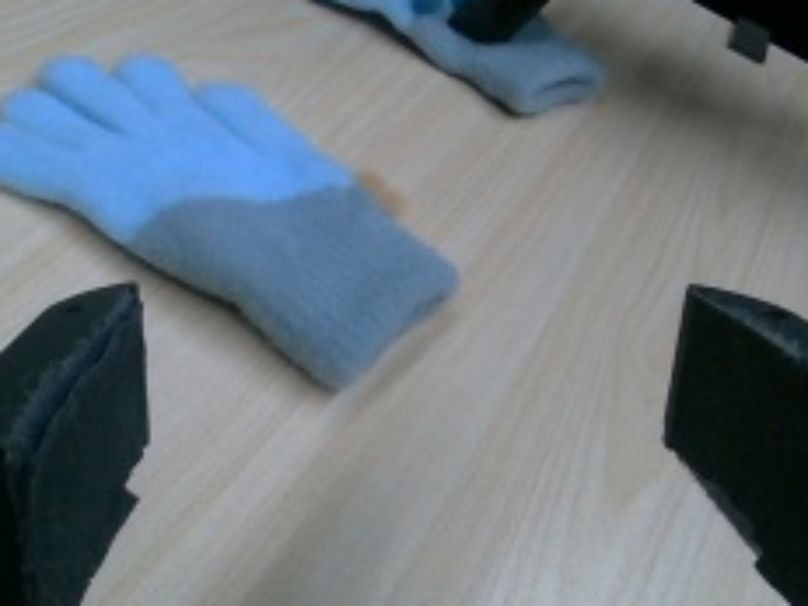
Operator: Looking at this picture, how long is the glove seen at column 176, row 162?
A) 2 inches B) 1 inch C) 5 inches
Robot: C)
